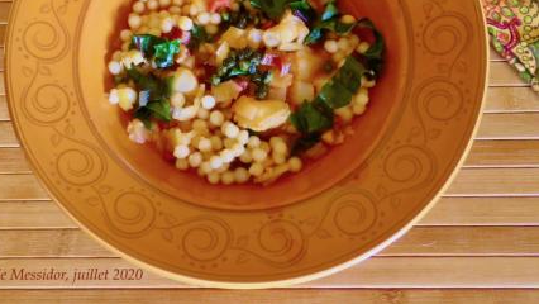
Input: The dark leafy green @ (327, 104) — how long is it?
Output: about 60 millimetres
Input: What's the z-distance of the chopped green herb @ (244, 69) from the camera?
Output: about 549 millimetres
